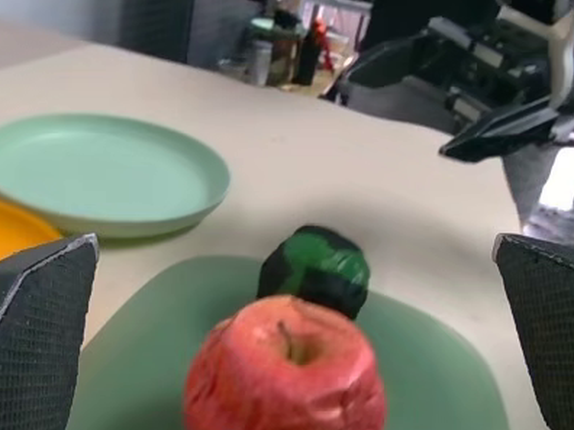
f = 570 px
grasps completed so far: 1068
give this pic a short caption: toy apple between robot gripper fingers
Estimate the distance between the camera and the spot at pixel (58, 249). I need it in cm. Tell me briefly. About 8.4 cm from the camera.
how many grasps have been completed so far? 1068 grasps have been completed so far.
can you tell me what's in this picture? a pinkish-red toy apple and a dark green roundish object sit on a green plate or tray on a pale table, with a mint green plate to the left, gripper fingers at both sides and another robot arm in the background.
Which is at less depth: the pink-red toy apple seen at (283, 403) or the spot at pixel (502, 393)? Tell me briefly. The pink-red toy apple seen at (283, 403).
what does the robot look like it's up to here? picking up or placing a toy apple
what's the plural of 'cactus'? cacti or cactuses
